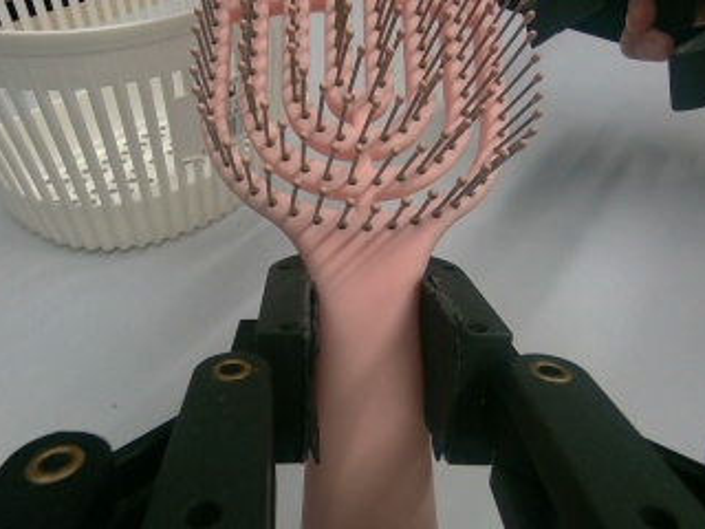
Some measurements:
<question>camera to the spot at (53, 142) distance pls
In inches, please. Roughly is fine. Answer in a sentence.</question>
<answer>The camera depth at the spot at (53, 142) is 7 in.</answer>
<question>Estimate depth: the spot at (695, 413). In inches, please. Roughly is fine. Answer in a sentence.</question>
<answer>From the look of it, the spot at (695, 413) is 8 in from the camera.</answer>
<question>Would you say the spot at (128, 109) sits under 13 in away from the camera?</question>
<answer>yes</answer>
<question>In terms of depth, which comes first from the camera: the spot at (144, 157) or the spot at (582, 67)? Answer in a sentence.</question>
<answer>Between the spot at (144, 157) and the spot at (582, 67), the one that comes first in depth is the spot at (144, 157).</answer>
<question>what is distance of the spot at (159, 120) to the camera
In inches, please. Roughly is fine. Answer in a sentence.</question>
<answer>The camera sees the spot at (159, 120) at a depth of 7 in.</answer>
